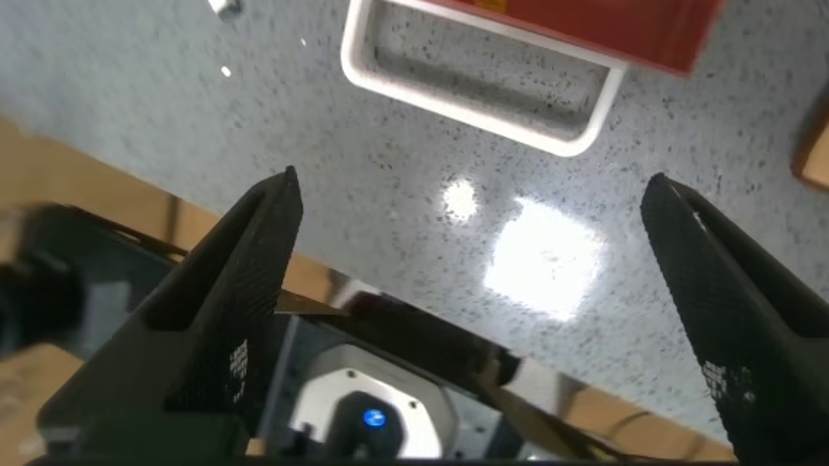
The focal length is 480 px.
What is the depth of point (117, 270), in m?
0.442
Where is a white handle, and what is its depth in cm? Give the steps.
Location: (488, 118)
Edge pixels: (344, 29), (606, 113)
Size in the image = √((606 - 344)² + (113 - 29)²) = 275 px
True size ≈ 14.8 cm
Distance from the camera = focal length · true size / size in the image = 480 · 14.8 / 275 = 25.8 cm
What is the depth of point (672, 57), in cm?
24.3
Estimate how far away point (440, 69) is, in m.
0.291
